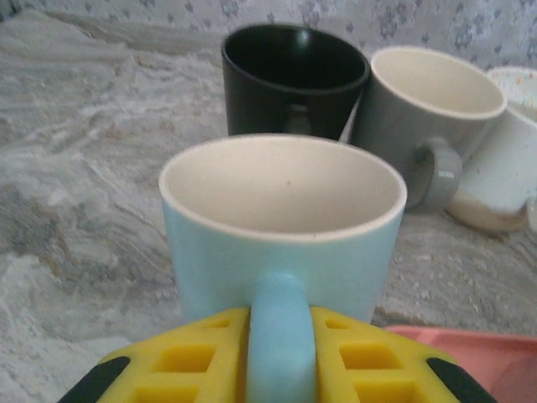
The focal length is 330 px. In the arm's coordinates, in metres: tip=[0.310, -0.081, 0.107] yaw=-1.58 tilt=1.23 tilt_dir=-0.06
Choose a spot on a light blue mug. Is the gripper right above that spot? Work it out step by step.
Light blue mug: pixel (277, 252)
Spot straight below the gripper: (277, 326)
Offset right in the image ≈ -0.002 m
Offset up in the image ≈ 0.013 m
Image right, in the arm's axes = (cos(yaw), sin(yaw)) = (cos(-1.58), sin(-1.58)) = (-0.009, -1.000)
Image up, in the arm's axes = (-sin(yaw), cos(yaw)) = (1.000, -0.009)
Move = offset right · image right + offset up · image up = -0.002 · (-0.009, -1.000) + 0.013 · (1.000, -0.009) = (0.013, 0.002) m
Target = tip + move = (0.310, -0.081) + (0.013, 0.002) = (0.323, -0.079) m
Distance to move = √(0.013² + 0.002²) = 0.013 m
Lined up (within 0.02 m)? 0.013 < 0.02, so yes
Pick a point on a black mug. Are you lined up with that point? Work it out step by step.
Black mug: pixel (294, 80)
Spot straight below the gripper: (277, 326)
Offset right in the image ≈ 0.012 m
Offset up in the image ≈ 0.176 m
Image right, in the arm's axes = (cos(yaw), sin(yaw)) = (cos(-1.58), sin(-1.58)) = (-0.009, -1.000)
Image up, in the arm's axes = (-sin(yaw), cos(yaw)) = (1.000, -0.009)
Move = offset right · image right + offset up · image up = 0.012 · (-0.009, -1.000) + 0.176 · (1.000, -0.009) = (0.176, -0.014) m
Target = tip + move = (0.310, -0.081) + (0.176, -0.014) = (0.486, -0.095) m
Distance to move = √(0.176² + (-0.014)²) = 0.177 m
Lined up (within 0.02 m)? 0.177 ≥ 0.02, so no
